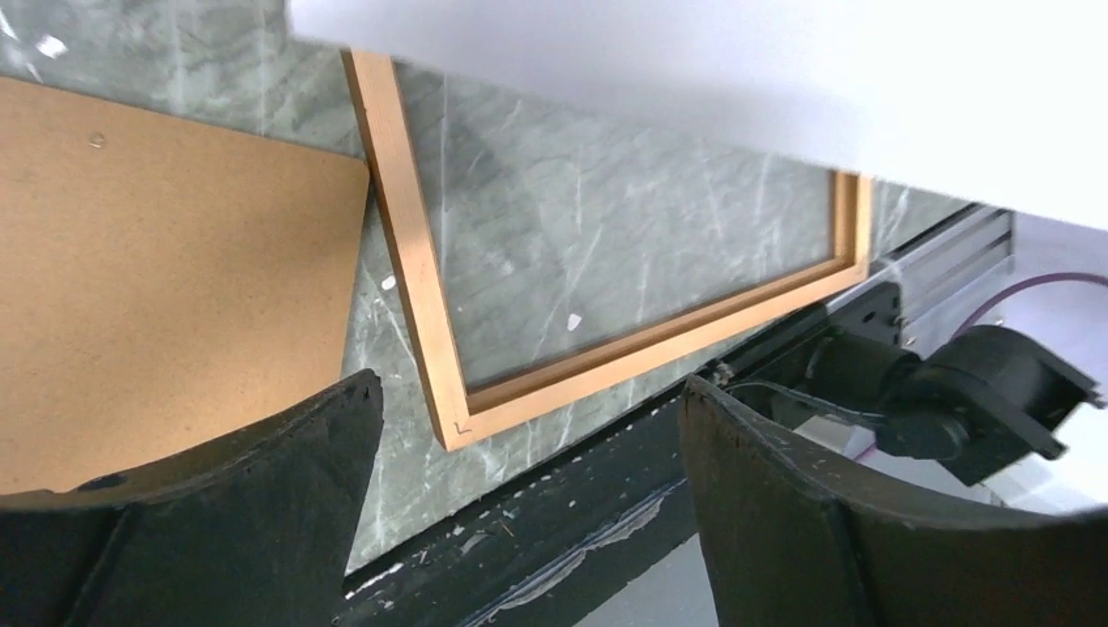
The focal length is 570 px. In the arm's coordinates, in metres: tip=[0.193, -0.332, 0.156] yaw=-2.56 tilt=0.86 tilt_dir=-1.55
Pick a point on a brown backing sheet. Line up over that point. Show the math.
Brown backing sheet: pixel (178, 229)
Going straight down, the gripper lands at: (384, 303)
Offset right in the picture: about -0.080 m
Offset up in the picture: about 0.036 m
Picture right, in the arm's axes = (cos(yaw), sin(yaw)) = (cos(-2.56), sin(-2.56)) = (-0.836, -0.549)
Picture up, in the arm's axes = (-sin(yaw), cos(yaw)) = (0.549, -0.836)
Move = offset right * picture right + offset up * picture up = -0.080 * (-0.836, -0.549) + 0.036 * (0.549, -0.836) = (0.087, 0.014) m
Target = tip + move = (0.193, -0.332) + (0.087, 0.014) = (0.280, -0.318) m
Distance to move = sqrt(0.087^2 + 0.014^2) = 0.088 m
Lined up before the move (within 0.02 m)? 0.088 >= 0.02, so no
